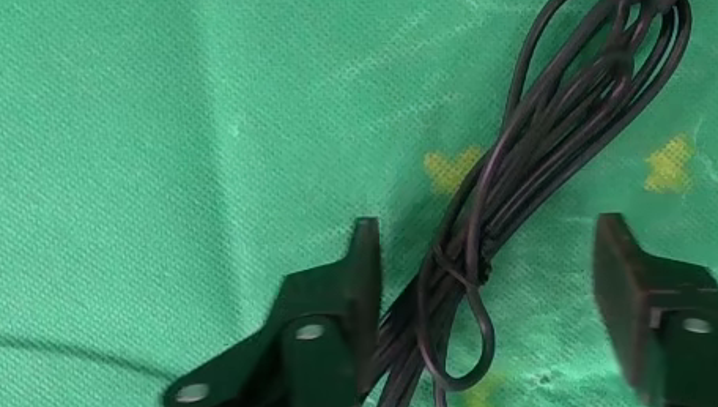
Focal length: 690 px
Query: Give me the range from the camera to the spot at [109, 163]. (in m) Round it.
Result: Roughly 0.18 m from the viewpoint.
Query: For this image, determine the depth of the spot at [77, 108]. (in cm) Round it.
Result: About 17 cm from the camera.
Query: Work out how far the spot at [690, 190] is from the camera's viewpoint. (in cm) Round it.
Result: The spot at [690, 190] sits about 17 cm away.
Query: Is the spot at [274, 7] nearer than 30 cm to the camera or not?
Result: Yes.
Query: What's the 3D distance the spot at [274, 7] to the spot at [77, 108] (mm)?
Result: Roughly 53 mm.
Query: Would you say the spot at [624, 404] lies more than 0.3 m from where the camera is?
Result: No.
